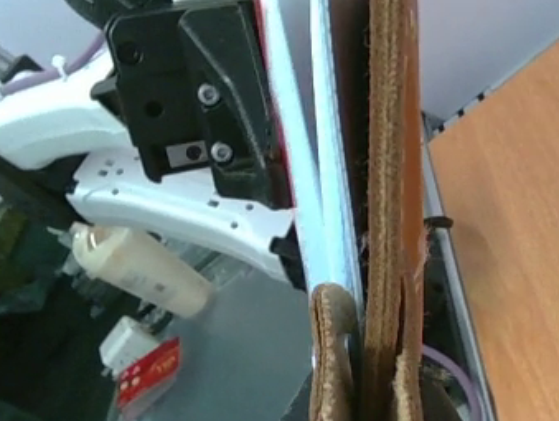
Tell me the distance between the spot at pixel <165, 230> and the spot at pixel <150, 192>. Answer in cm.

~3.4 cm

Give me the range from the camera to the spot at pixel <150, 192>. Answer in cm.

~52.8 cm

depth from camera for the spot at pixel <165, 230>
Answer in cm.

~54.1 cm

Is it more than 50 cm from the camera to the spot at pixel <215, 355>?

yes

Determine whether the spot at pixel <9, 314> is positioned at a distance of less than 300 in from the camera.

yes

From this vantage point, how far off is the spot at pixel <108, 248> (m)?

~0.825 m

